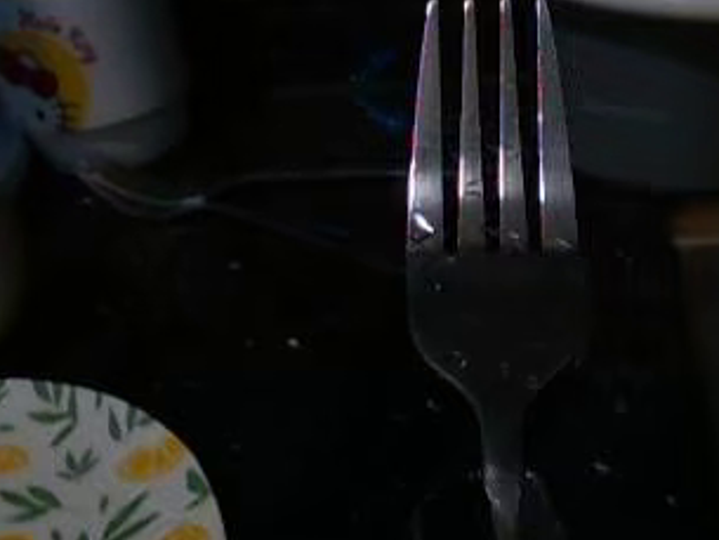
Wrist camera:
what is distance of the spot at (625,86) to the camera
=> 33.2 centimeters
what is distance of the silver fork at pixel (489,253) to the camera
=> 11.6 centimeters
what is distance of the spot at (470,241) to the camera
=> 11.7 centimeters
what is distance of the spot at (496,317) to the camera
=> 11.2 centimeters
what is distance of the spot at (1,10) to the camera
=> 38.4 centimeters
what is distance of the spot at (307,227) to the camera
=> 36.6 centimeters
